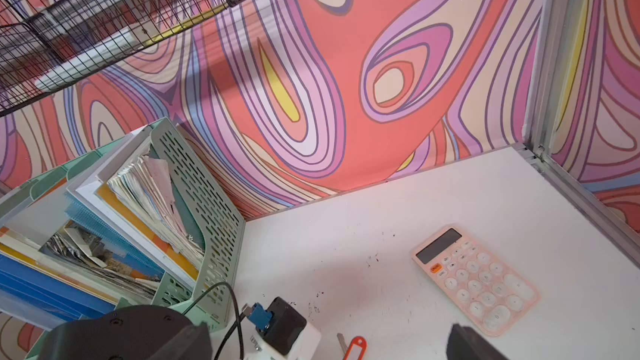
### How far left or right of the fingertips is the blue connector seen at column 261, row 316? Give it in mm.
Left 65 mm

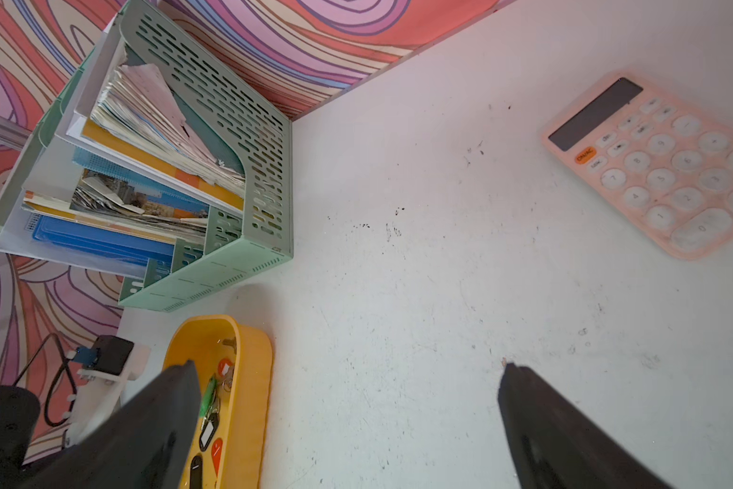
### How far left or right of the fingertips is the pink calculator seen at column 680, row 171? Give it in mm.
Right 247 mm

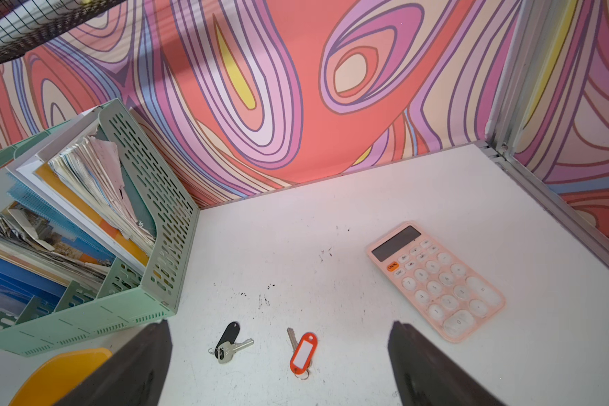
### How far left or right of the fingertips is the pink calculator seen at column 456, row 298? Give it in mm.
Right 210 mm

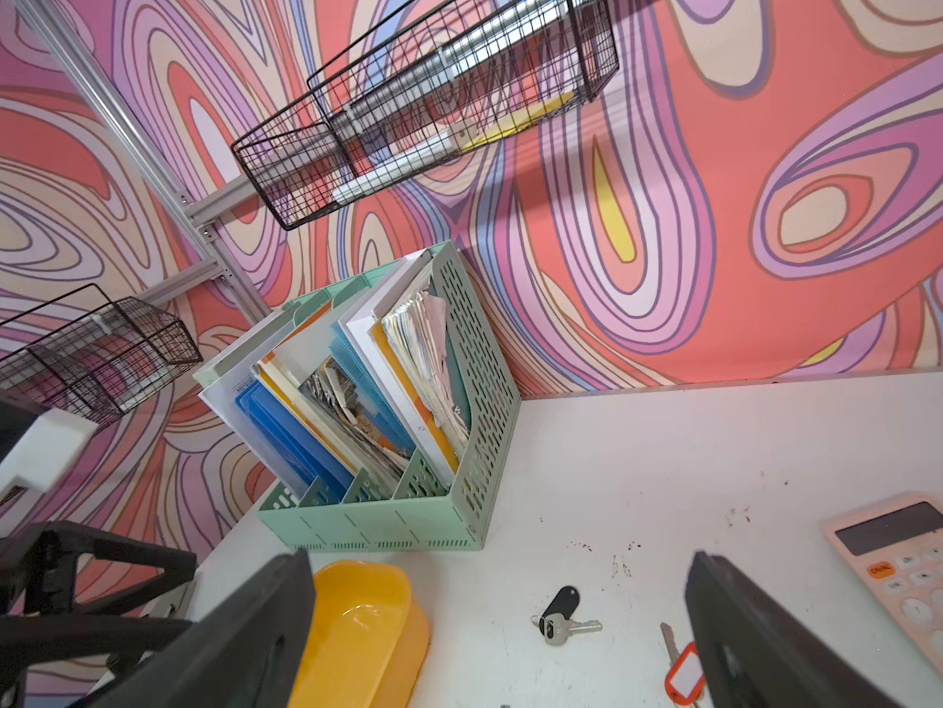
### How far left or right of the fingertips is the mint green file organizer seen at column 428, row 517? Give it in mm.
Left 94 mm

